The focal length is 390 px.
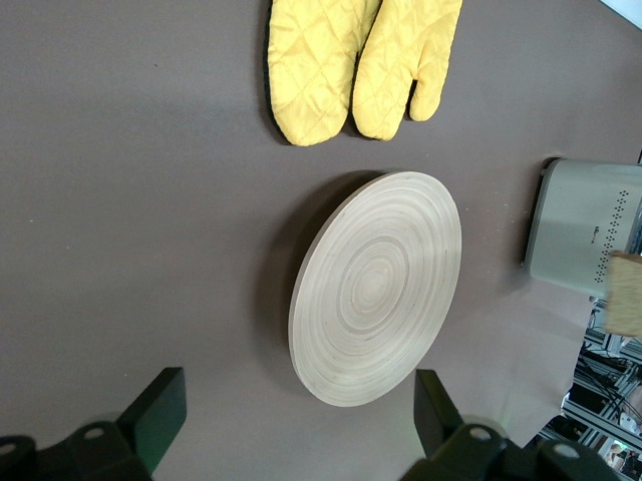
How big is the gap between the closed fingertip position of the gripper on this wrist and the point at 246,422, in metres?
0.316

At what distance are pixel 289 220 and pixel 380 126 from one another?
0.462 ft

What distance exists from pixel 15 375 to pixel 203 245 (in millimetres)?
164

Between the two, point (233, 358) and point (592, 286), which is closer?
point (233, 358)

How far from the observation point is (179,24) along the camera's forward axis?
0.945 feet

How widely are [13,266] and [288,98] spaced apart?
24.4 centimetres

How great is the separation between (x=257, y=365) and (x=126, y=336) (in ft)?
0.485

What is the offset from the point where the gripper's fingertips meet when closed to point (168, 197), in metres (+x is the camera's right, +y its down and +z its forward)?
(-0.117, -0.101, 0.152)

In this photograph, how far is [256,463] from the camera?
46.6cm

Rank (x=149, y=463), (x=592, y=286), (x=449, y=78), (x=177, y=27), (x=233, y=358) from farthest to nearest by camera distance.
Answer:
(x=592, y=286), (x=449, y=78), (x=233, y=358), (x=177, y=27), (x=149, y=463)

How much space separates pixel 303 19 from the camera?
33.4 cm

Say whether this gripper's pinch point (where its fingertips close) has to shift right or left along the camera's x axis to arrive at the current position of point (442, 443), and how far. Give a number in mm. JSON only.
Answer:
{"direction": "right", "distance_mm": 45}

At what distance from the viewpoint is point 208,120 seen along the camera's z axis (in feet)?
1.054

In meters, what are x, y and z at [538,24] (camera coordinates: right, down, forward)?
(0.342, -0.352, 0.615)

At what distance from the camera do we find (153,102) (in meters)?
0.292

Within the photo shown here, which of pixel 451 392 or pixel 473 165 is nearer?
pixel 473 165

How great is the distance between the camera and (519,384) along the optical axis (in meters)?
1.028

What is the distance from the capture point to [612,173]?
676 millimetres

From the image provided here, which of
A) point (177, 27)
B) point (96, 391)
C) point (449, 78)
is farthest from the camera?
point (449, 78)

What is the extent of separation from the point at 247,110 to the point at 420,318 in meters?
0.375

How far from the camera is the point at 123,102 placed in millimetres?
278

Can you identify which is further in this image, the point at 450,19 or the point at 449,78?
the point at 449,78

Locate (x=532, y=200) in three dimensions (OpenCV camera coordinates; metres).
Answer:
(0.418, -0.088, 0.776)

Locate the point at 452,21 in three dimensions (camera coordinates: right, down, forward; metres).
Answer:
(0.151, -0.263, 0.453)

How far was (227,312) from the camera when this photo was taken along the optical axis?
382 mm

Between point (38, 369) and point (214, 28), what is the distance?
29.3cm

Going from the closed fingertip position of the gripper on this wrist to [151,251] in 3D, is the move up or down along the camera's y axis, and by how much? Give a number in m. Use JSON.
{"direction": "up", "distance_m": 0.057}
